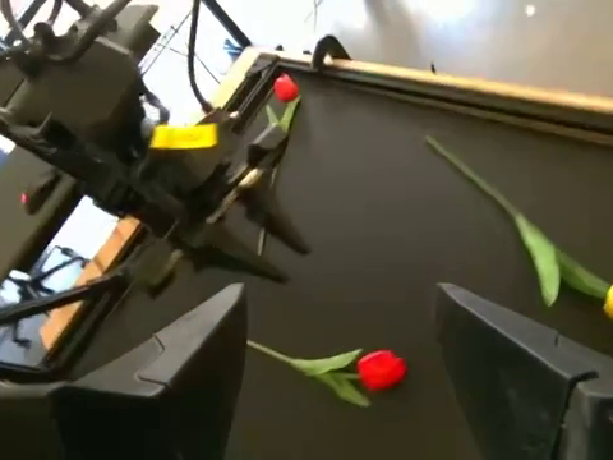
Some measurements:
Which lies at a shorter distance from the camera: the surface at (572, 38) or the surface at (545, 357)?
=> the surface at (545, 357)
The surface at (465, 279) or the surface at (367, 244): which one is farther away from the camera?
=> the surface at (367, 244)
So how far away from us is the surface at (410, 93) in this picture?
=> 59.6 cm
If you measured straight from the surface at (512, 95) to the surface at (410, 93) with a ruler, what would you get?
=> 14.9 cm
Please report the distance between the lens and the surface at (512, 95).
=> 48.6 cm
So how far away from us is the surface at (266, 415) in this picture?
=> 49.5 cm
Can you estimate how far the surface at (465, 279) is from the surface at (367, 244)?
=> 13.2 cm
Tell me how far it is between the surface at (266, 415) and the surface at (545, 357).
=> 48.1 cm
